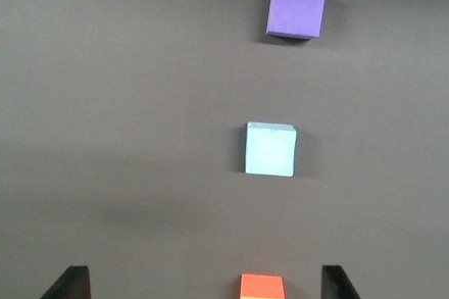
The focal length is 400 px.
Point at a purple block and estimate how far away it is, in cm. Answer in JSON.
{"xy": [297, 1], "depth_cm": 46.6}
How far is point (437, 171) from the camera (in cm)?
55.2
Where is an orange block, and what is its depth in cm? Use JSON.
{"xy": [260, 292], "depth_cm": 55.7}
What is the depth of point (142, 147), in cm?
57.2
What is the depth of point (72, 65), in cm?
55.6
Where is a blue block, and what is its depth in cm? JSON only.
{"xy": [269, 141], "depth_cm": 49.7}
